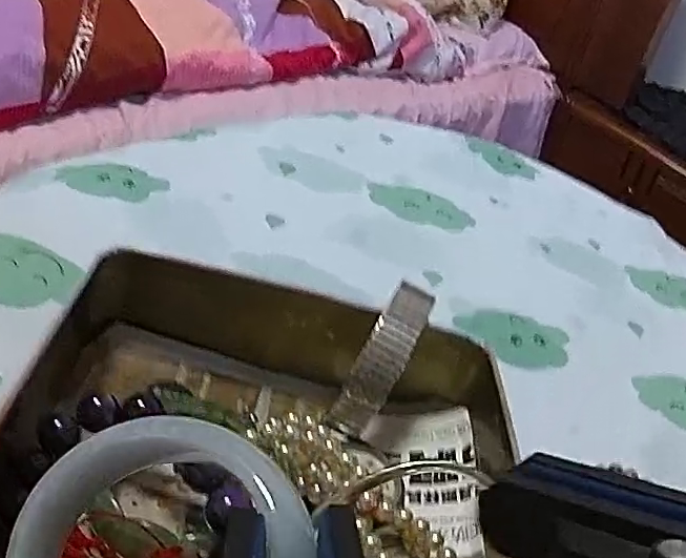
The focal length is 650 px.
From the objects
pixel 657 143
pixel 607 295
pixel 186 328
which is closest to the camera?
pixel 186 328

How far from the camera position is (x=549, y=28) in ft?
5.160

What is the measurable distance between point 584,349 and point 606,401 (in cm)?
3.9

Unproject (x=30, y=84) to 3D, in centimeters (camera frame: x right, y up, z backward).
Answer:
(-36.9, 24.6, -69.6)

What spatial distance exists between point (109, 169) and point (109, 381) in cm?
16.9

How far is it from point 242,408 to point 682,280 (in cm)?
35.6

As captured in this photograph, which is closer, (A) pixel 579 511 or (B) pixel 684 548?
(B) pixel 684 548

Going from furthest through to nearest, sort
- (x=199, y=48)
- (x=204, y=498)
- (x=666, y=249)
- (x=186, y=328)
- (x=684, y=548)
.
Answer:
(x=199, y=48) → (x=666, y=249) → (x=186, y=328) → (x=204, y=498) → (x=684, y=548)

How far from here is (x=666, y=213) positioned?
1.372 m

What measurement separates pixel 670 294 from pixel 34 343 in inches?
15.49

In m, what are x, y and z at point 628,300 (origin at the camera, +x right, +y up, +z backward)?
(0.185, -0.009, -0.390)

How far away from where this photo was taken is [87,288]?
0.677 ft

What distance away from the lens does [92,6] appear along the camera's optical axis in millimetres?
798

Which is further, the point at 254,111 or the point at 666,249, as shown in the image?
the point at 254,111

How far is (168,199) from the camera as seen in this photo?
341mm

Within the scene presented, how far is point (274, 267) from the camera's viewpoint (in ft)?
1.058

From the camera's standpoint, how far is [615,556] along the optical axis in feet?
0.347

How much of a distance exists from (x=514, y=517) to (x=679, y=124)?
1.614m

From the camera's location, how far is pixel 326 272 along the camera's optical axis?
331 millimetres

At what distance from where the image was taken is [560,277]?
1.272 ft

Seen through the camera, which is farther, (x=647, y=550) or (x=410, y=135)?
(x=410, y=135)

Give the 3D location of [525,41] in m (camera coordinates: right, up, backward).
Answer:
(0.479, 0.623, -1.561)

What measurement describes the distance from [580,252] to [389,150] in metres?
0.152
